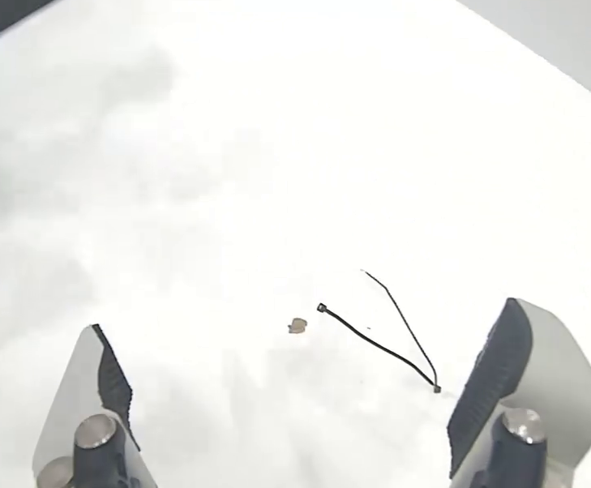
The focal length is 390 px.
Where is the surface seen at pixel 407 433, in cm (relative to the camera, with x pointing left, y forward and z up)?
(-7.2, 24.6, -12.1)

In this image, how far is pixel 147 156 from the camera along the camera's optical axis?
1.116ft

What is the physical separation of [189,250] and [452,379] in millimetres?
210

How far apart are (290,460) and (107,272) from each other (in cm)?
18.5

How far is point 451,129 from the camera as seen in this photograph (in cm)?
34.5

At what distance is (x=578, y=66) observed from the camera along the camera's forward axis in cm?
120.8

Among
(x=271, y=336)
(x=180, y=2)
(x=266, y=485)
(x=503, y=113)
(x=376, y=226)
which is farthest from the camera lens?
(x=180, y=2)

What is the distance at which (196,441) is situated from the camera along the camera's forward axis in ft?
0.815

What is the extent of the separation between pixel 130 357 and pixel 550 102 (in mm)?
415

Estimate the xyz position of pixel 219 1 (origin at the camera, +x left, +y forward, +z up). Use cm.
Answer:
(7.8, 42.1, 25.0)

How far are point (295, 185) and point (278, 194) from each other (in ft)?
0.053

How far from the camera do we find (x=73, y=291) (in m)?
0.293

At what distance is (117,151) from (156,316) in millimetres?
151

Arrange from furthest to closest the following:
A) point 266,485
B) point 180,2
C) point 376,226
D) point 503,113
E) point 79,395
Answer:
1. point 180,2
2. point 503,113
3. point 376,226
4. point 266,485
5. point 79,395

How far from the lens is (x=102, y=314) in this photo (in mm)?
285

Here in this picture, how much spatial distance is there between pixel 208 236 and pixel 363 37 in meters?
0.255

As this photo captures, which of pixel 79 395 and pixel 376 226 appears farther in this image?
pixel 376 226

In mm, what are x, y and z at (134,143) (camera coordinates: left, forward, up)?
(136, 346, 85)

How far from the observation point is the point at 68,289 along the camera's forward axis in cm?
29.3

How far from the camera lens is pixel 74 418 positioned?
0.281 feet

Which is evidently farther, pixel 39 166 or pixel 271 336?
pixel 39 166

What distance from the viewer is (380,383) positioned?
0.258 meters
